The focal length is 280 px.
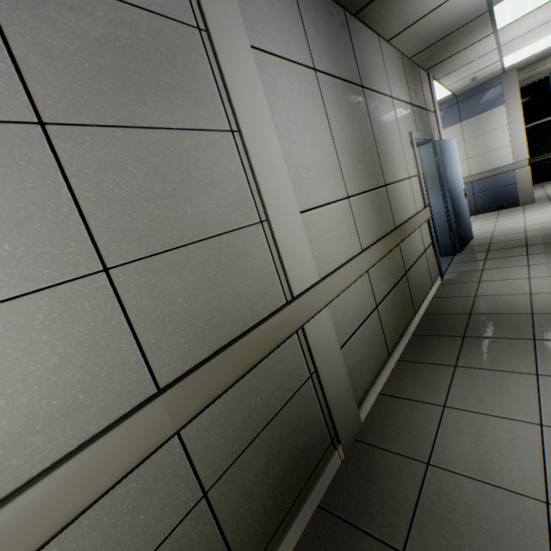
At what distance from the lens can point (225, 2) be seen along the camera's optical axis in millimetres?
1470

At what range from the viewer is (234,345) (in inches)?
49.3

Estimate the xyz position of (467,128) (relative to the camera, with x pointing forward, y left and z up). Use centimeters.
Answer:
(753, -523, 401)

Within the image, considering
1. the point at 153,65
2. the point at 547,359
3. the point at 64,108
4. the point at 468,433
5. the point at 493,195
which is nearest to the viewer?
the point at 64,108

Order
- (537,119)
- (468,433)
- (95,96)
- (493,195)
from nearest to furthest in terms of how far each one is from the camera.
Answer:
(95,96) < (468,433) < (493,195) < (537,119)

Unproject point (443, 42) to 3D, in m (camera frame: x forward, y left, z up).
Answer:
(4.01, -2.45, 3.39)

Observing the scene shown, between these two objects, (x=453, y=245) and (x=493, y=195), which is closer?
(x=453, y=245)

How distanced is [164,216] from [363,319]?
69.6 inches

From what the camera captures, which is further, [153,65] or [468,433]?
[468,433]

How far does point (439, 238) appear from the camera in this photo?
5117mm

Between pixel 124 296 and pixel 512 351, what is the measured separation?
9.39 feet

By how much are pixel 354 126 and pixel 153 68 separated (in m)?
1.93

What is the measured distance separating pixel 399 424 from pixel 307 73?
104 inches

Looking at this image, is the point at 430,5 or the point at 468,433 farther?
the point at 430,5

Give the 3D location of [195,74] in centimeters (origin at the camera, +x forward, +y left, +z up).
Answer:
(131, 38, 95)

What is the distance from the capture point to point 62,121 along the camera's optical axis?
0.90 m

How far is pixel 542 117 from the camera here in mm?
8836

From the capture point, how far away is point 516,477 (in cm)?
141

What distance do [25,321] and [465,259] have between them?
18.4ft

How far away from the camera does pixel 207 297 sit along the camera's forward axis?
123 centimetres

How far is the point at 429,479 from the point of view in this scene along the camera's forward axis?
5.01ft

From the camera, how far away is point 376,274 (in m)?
2.56

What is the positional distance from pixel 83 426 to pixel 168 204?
32.7 inches
